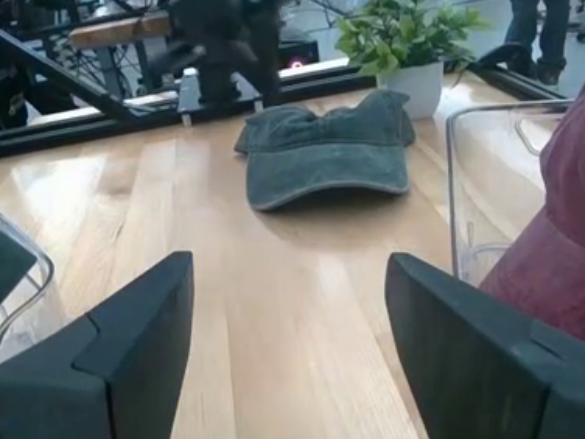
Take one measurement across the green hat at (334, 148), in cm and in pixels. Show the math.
Real size ≈ 19.1 cm
Endpoints: (246, 159), (414, 139)
Apparent size = sqrt((414 - 246)^2 + (159 - 139)^2) = 169 px
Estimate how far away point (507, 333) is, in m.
0.070
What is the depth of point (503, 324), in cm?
7.3
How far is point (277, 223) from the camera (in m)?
0.470
